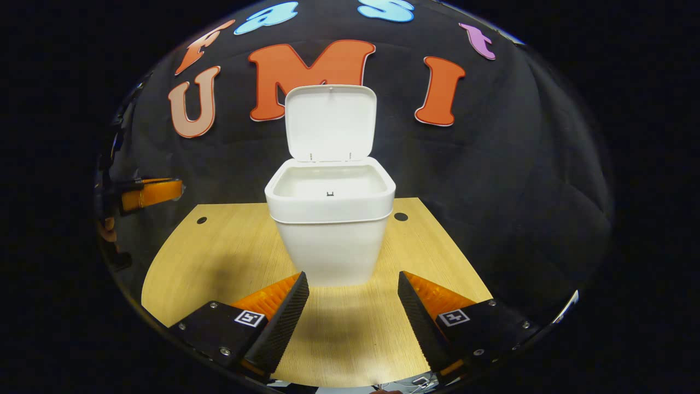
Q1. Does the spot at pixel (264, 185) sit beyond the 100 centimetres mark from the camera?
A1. no

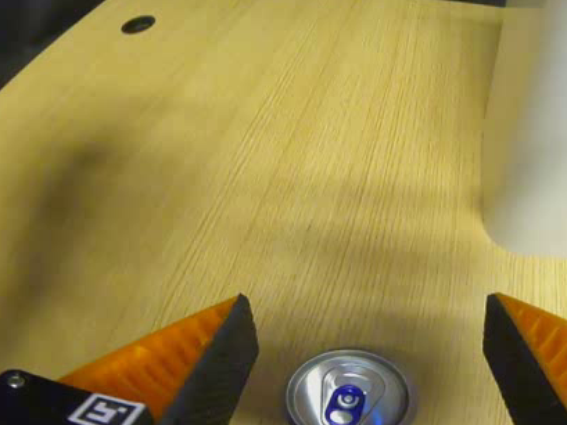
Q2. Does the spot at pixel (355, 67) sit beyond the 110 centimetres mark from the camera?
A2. no

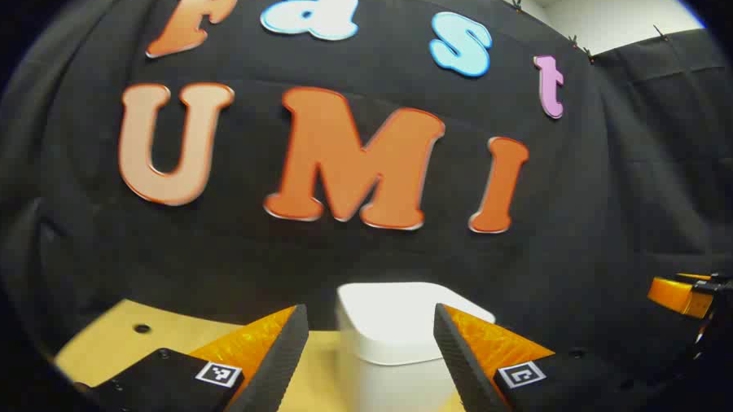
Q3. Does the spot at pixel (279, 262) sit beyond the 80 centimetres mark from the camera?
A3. no

